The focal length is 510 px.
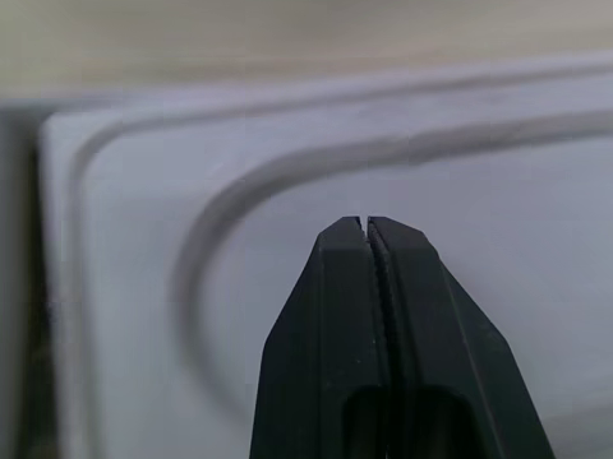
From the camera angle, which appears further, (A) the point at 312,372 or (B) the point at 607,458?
(B) the point at 607,458

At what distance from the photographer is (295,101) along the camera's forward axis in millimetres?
116

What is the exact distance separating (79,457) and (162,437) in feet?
0.04

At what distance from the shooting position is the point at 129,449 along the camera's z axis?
0.276 feet

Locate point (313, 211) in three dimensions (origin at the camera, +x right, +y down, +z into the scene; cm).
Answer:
(0.2, -0.4, 10.5)

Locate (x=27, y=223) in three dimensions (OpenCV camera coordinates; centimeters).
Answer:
(-5.5, -0.1, 10.0)

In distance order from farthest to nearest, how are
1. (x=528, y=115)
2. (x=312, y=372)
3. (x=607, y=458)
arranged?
1. (x=528, y=115)
2. (x=607, y=458)
3. (x=312, y=372)

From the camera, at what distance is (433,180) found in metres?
0.11

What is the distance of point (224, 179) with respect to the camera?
106 millimetres

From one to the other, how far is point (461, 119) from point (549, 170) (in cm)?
2.3

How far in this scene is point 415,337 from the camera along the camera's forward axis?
0.207ft

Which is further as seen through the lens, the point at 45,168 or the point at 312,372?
the point at 45,168

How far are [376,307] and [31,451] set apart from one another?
0.07 m

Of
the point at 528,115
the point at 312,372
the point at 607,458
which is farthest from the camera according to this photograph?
the point at 528,115

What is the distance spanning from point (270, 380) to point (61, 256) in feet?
0.18

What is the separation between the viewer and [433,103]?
11.9 cm

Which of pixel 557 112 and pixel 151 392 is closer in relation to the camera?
pixel 151 392

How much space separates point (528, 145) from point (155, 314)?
0.09m

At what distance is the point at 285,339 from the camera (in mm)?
66

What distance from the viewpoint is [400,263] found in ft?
0.24

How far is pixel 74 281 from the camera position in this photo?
9.4 centimetres

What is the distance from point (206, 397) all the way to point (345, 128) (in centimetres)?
6.4

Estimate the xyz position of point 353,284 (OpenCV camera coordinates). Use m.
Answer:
(0.007, 0.008, 0.071)
